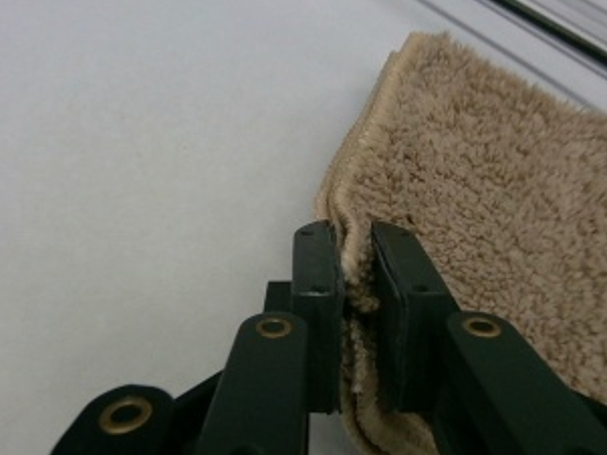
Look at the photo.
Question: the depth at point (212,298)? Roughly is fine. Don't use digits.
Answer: Thirteen centimetres

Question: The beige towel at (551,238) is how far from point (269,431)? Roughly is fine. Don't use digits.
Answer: Ten centimetres

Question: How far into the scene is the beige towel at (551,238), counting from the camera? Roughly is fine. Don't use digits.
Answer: Twelve centimetres

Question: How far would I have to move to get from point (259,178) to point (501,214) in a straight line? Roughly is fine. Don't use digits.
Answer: Eight centimetres

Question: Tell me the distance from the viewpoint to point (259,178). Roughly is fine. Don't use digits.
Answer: Fifteen centimetres

